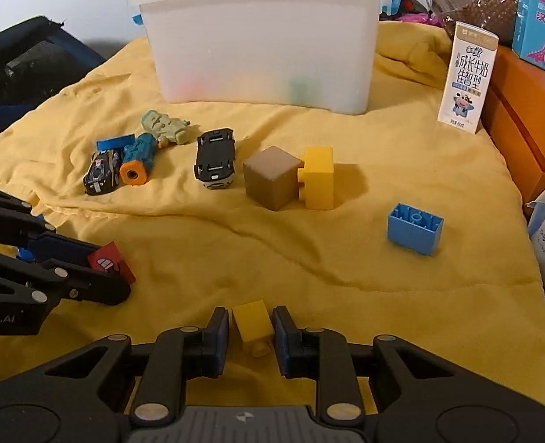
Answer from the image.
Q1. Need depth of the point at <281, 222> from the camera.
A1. 7.9 inches

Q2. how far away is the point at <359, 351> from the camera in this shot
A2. 3.4 inches

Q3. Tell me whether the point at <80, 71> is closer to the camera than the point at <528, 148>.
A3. no

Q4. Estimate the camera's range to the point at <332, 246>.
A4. 7.4 inches

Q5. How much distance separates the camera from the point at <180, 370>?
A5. 2.7 inches

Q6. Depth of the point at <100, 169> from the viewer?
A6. 9.3 inches

